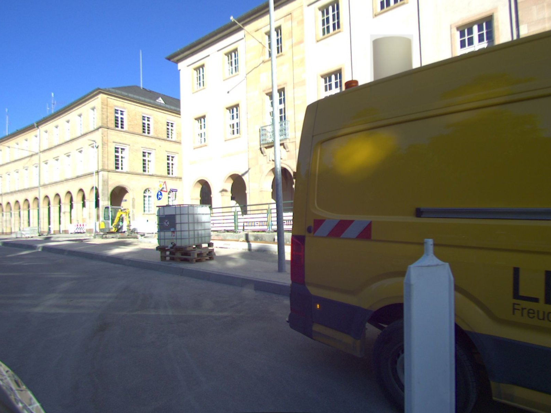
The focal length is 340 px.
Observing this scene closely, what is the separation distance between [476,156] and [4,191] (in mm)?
62325

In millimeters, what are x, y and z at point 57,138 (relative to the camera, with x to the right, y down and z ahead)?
(-25665, -7769, 40625)

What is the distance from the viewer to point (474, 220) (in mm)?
2121

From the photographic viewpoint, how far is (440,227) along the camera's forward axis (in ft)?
7.40

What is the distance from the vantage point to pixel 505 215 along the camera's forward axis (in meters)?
2.03

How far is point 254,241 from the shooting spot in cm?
1415

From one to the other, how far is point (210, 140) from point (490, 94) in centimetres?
2280

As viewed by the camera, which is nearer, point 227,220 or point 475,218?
point 475,218

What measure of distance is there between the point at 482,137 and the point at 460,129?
0.47 ft

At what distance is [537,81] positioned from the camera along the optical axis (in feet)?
6.55

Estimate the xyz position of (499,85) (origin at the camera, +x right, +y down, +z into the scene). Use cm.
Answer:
(138, -72, 210)

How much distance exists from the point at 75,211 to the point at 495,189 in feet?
137

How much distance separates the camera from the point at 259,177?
2082cm

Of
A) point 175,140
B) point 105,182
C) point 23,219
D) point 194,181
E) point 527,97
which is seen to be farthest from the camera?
point 23,219

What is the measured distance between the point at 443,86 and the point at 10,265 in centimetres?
1225

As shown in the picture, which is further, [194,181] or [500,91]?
[194,181]

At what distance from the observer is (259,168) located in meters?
20.8

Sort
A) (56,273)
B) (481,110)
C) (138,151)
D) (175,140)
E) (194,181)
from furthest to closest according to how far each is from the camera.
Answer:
1. (175,140)
2. (138,151)
3. (194,181)
4. (56,273)
5. (481,110)

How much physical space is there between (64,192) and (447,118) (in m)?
44.0

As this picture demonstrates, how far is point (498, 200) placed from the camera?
2.07 m

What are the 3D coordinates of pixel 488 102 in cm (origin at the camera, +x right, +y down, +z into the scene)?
(134, -64, 215)

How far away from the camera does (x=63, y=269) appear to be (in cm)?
930
